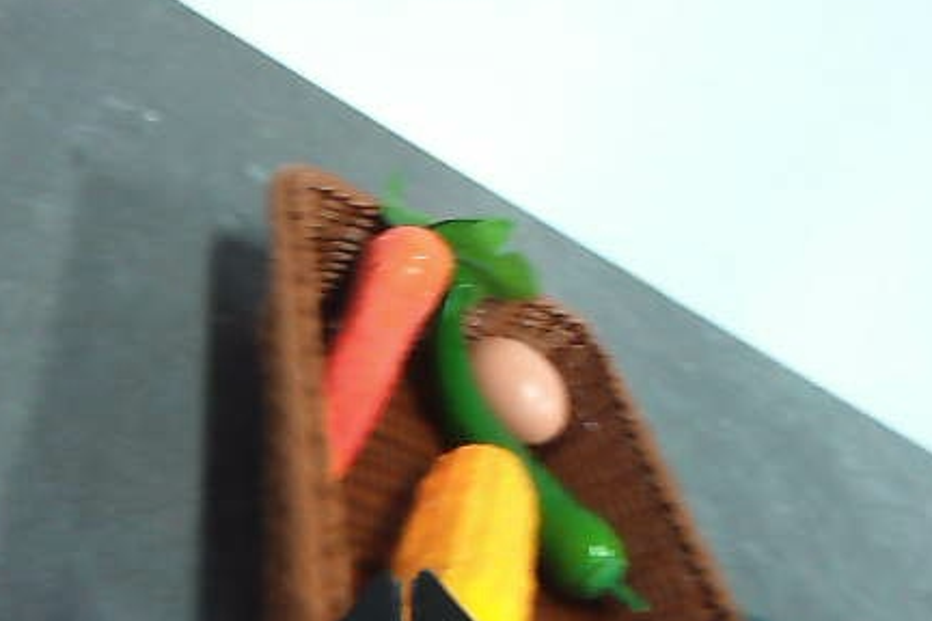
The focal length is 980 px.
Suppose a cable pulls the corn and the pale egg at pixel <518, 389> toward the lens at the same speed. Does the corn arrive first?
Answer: yes
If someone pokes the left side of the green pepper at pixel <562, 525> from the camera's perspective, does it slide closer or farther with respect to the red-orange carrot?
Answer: farther
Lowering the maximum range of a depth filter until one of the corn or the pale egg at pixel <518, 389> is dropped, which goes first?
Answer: the pale egg
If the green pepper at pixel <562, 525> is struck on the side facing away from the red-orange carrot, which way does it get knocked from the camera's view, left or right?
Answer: left
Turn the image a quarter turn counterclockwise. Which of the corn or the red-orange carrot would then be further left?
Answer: the red-orange carrot
